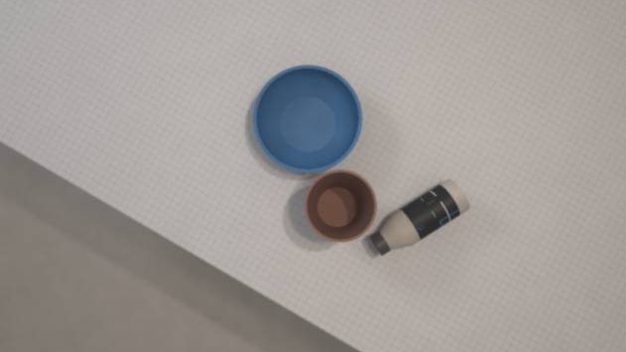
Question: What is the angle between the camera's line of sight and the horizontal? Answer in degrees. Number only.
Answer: 85

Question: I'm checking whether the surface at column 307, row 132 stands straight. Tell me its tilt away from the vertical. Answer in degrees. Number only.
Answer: 90

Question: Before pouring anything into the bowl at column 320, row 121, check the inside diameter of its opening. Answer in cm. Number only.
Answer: 13.1

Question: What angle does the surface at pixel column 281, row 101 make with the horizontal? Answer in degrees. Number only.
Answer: 36

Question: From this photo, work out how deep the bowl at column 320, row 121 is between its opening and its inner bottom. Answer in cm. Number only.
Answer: 3.9

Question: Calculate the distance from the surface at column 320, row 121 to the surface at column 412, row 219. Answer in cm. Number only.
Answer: 18.0

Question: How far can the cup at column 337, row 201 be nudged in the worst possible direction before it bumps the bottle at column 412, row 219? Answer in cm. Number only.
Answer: 2.3

